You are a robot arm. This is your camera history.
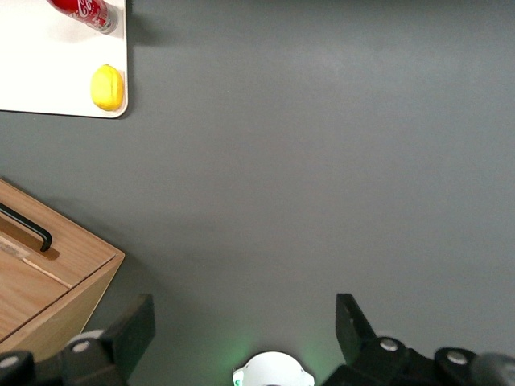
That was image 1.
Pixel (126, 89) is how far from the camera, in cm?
59.6
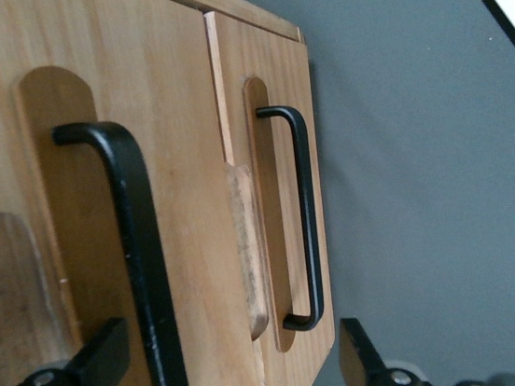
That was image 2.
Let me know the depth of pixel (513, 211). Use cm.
30.1
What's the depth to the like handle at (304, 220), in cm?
26.3
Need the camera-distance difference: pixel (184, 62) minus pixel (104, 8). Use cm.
4.4
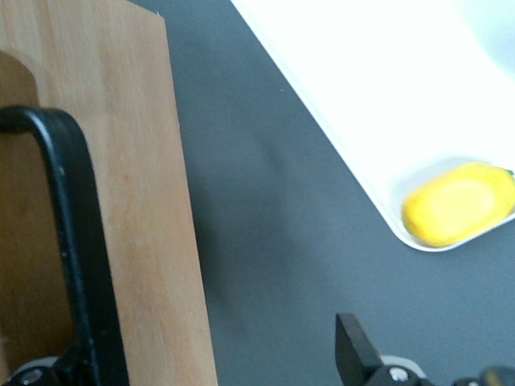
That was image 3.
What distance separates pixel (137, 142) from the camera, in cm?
17.6
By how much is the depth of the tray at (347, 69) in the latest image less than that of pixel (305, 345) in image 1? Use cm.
37.8
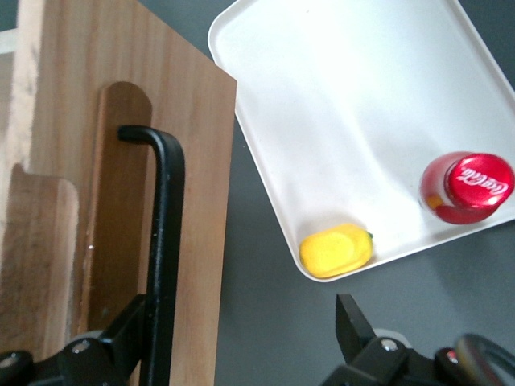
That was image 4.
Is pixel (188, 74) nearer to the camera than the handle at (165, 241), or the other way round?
handle at (165, 241)
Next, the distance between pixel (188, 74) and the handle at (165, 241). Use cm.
11.8
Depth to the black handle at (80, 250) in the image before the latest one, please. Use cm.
10.4
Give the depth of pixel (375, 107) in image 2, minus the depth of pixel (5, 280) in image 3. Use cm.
21.5
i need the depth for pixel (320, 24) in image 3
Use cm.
32.9
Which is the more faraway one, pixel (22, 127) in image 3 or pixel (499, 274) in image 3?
pixel (499, 274) in image 3
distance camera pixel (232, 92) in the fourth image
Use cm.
25.5
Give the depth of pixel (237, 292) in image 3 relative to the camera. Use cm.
40.7
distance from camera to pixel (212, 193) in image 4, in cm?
22.2
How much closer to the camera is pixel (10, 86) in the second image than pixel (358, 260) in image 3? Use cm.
22.6
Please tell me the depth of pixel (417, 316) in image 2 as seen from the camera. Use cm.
35.7
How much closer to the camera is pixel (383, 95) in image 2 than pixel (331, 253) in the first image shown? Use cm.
32.6
